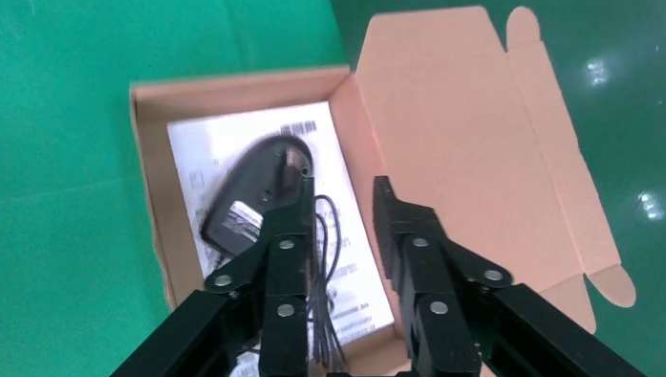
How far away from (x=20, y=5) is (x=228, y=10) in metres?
0.159

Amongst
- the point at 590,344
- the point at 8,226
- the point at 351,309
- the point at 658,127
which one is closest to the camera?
the point at 590,344

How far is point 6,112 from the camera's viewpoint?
28.1cm

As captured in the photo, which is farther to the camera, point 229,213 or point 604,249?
point 604,249

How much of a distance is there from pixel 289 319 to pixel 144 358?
27 millimetres

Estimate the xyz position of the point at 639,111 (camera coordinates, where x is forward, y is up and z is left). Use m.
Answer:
(0.568, 0.104, -0.413)

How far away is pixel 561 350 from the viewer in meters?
0.078

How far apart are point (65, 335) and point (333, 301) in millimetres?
194

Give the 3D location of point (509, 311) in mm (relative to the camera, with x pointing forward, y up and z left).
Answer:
(89, -26, -37)

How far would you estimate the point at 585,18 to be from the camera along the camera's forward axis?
0.580 metres

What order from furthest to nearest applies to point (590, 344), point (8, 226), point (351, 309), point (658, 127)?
point (658, 127), point (351, 309), point (8, 226), point (590, 344)

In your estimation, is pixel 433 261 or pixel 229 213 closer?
pixel 433 261

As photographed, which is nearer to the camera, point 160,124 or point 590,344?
point 590,344

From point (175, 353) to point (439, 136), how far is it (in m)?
0.312

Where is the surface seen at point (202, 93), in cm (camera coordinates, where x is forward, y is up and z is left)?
(31.1, 7.2, 9.9)

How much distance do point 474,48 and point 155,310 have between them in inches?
13.90

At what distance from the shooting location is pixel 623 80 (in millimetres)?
572

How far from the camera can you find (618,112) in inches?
21.78

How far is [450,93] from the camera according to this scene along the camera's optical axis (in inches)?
14.52

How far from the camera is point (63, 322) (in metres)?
0.270

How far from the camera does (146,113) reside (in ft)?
1.016

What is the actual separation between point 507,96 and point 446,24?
90 millimetres

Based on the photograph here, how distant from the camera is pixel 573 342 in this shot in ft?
0.262
